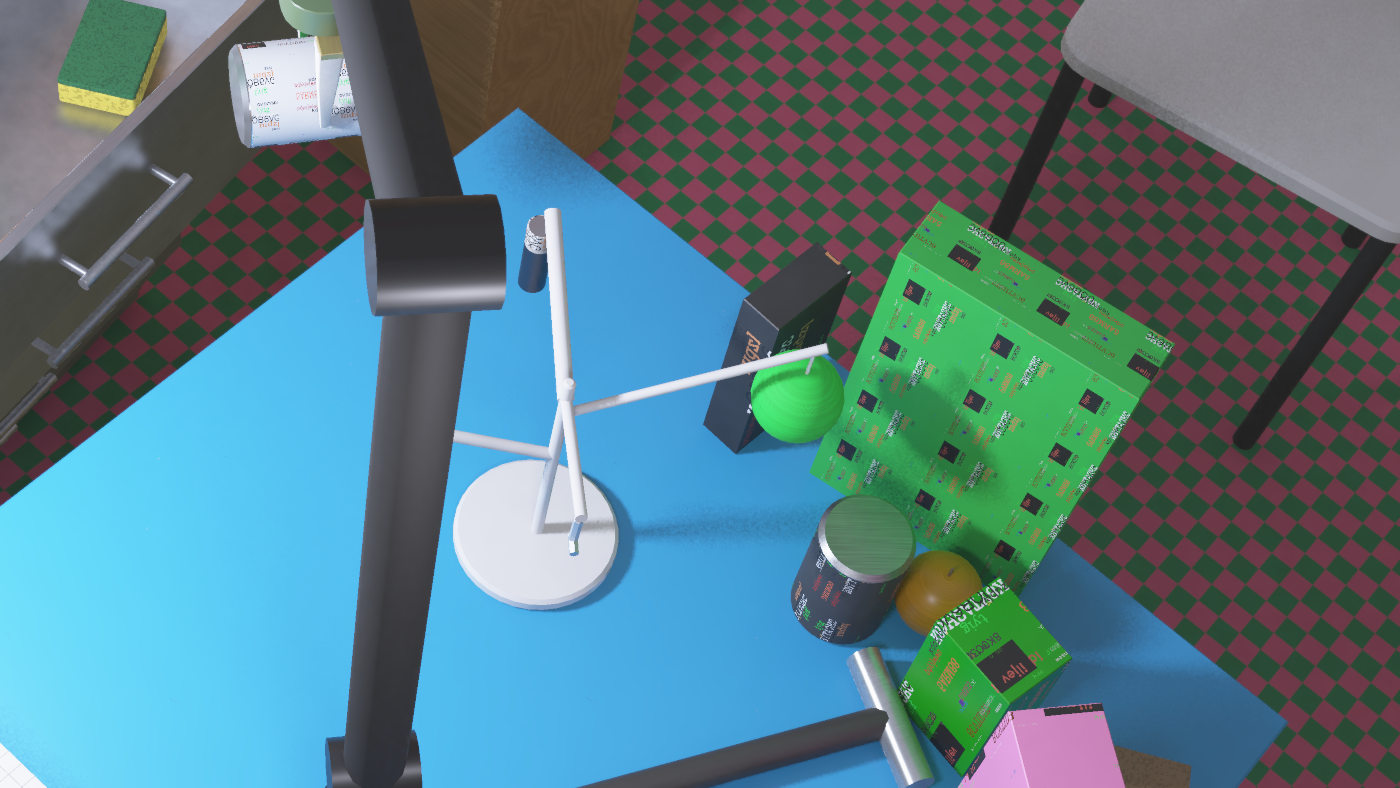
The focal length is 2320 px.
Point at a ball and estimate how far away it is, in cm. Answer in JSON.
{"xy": [798, 399], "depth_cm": 161.6}
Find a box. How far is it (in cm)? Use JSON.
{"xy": [980, 672], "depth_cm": 163.3}
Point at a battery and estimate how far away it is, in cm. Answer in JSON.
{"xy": [534, 257], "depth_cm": 169.1}
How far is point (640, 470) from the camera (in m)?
1.826
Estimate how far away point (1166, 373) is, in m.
2.881
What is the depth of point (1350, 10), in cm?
261.9
